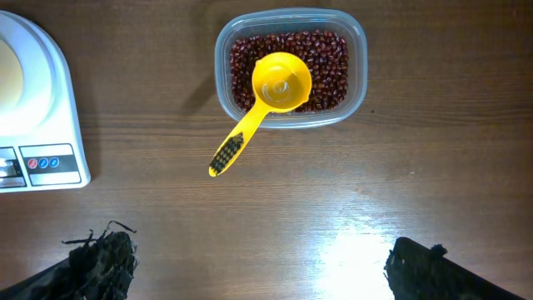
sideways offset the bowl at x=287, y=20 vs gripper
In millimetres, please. 23 mm to the right.
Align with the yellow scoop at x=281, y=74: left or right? Right.
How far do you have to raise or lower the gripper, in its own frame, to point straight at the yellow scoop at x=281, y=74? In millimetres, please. 23 mm up.
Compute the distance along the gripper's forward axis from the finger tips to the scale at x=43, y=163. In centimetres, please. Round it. 24 cm.
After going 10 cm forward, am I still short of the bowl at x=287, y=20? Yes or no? Yes.
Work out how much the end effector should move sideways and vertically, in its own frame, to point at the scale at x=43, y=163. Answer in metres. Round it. 0.29 m to the left and 0.09 m down.
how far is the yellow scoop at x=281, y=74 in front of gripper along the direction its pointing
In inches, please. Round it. 9 in.
